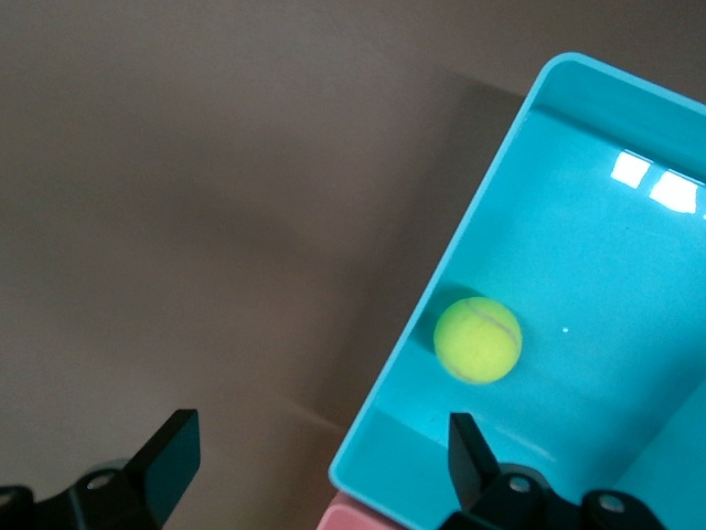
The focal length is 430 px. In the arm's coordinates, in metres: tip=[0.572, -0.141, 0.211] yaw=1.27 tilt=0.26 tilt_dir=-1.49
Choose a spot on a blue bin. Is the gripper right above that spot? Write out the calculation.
Blue bin: pixel (618, 266)
Spot straight below the gripper: (399, 285)
Offset right in the picture ≈ 0.167 m
Offset up in the picture ≈ 0.023 m
Picture right, in the arm's axes = (cos(yaw), sin(yaw)) = (cos(1.27), sin(1.27)) = (0.296, 0.955)
Picture up, in the arm's axes = (-sin(yaw), cos(yaw)) = (-0.955, 0.296)
Move = offset right × picture right + offset up × picture up = 0.167 × (0.296, 0.955) + 0.023 × (-0.955, 0.296) = (0.027, 0.166) m
Target = tip + move = (0.572, -0.141) + (0.027, 0.166) = (0.599, 0.025) m
Distance to move = √(0.027² + 0.166²) = 0.168 m
Lined up (within 0.02 m)? 0.168 ≥ 0.02, so no
